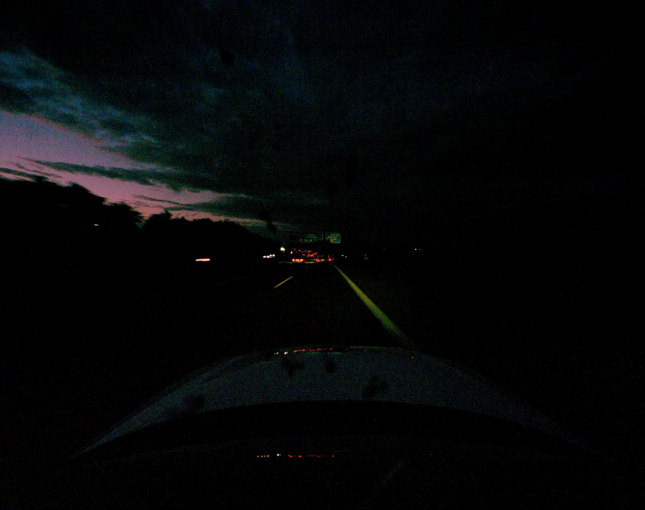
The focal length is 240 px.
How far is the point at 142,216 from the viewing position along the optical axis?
44.4m

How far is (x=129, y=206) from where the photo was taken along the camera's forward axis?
1697 inches

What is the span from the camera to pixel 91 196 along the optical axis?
36089 mm

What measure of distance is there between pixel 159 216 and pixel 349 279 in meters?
60.5

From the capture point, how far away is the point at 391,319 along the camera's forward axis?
5697 mm

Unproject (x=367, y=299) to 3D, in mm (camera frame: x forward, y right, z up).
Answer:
(8138, 1368, -1533)

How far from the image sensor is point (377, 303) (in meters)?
7.56

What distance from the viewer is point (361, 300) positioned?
7943 millimetres

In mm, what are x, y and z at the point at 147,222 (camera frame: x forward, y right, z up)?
(56495, -42029, 7117)

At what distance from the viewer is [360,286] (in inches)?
465

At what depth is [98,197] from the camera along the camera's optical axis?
36.7 metres

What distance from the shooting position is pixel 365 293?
9573 millimetres

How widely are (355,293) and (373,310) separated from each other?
9.60 ft

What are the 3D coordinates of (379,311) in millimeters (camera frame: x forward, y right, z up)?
(6484, 1417, -1532)
